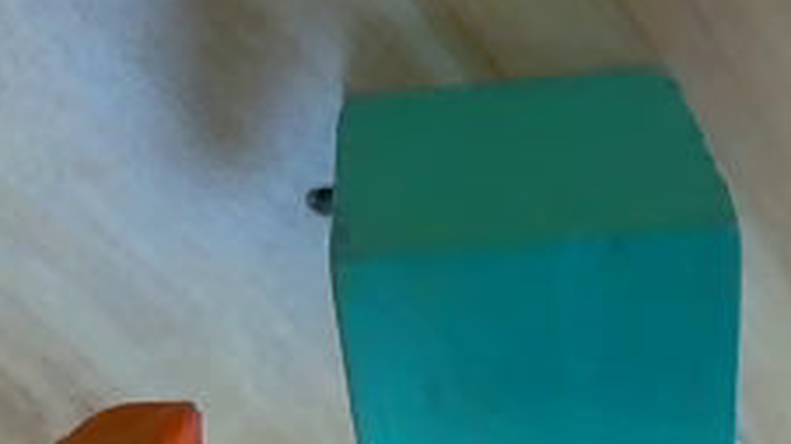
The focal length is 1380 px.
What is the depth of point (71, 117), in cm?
16.6
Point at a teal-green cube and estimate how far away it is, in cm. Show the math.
Position in the image: (537, 260)
Opposite edges: (342, 334), (739, 293)
Size in pixels = √((739 − 342)² + (334 − 293)²) = 399 px
Physical size ≈ 4.0 cm
Depth = focal length × physical size ÷ size in pixels = 1380 × 4.0 ÷ 399 = 13.8 cm
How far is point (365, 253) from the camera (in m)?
0.135
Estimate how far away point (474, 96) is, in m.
0.164
